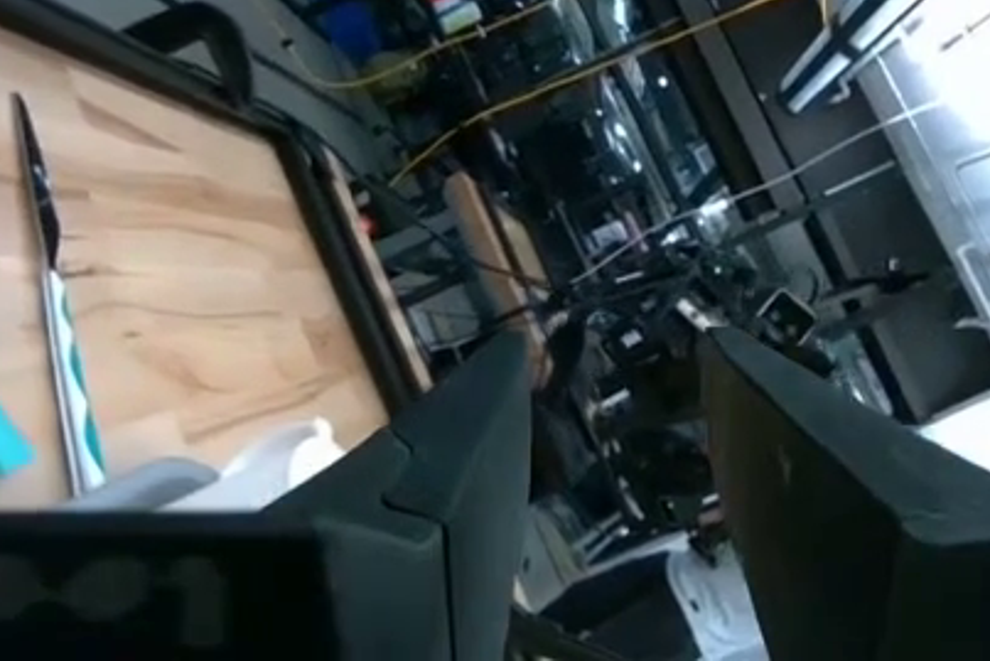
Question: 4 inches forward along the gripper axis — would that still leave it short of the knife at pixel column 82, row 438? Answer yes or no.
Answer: Yes

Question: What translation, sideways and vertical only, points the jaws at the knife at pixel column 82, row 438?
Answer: Left by 8.3 inches, down by 5.7 inches

